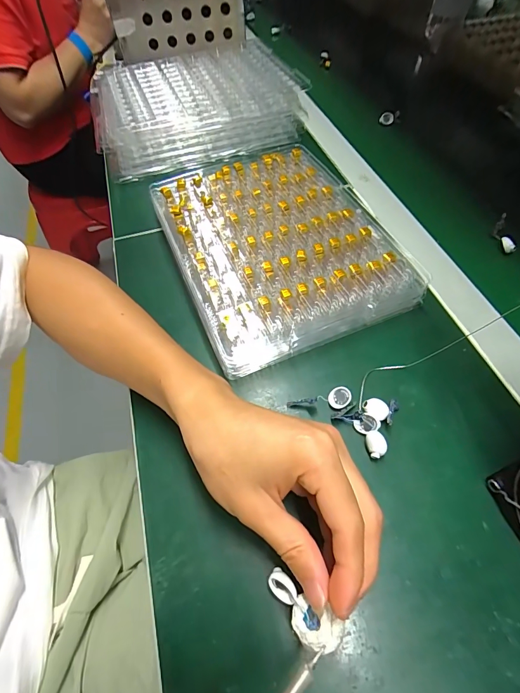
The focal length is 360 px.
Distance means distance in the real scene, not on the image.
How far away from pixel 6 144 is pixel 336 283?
3.168 feet

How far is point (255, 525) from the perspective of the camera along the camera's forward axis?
200 mm

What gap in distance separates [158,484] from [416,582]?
7.17 inches

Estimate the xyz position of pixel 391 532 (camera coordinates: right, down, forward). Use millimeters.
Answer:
(86, 122, 237)

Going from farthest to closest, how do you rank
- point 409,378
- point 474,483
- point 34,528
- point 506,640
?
1. point 34,528
2. point 409,378
3. point 474,483
4. point 506,640

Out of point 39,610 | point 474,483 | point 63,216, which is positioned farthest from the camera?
point 63,216

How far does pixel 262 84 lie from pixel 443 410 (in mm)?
474

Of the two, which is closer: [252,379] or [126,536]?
[252,379]

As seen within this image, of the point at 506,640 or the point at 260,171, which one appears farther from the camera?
the point at 260,171

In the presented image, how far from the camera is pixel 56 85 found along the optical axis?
72.9cm

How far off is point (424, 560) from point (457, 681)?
5.7 cm

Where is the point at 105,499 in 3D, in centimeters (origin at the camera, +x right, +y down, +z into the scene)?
(-17.6, 17.4, 41.1)

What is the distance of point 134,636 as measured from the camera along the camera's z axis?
337 mm

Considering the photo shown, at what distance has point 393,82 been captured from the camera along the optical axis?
1188 millimetres

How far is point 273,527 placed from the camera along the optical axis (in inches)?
7.76

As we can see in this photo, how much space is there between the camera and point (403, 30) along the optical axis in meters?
1.045

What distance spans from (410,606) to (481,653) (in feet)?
0.134

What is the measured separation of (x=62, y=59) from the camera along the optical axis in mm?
790

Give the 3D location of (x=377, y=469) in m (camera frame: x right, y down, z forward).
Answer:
(0.086, 0.089, 0.262)

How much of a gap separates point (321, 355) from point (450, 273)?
16.6 cm

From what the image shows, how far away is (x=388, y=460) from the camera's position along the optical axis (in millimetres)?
266

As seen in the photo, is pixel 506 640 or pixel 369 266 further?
pixel 369 266

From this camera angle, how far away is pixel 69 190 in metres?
0.947
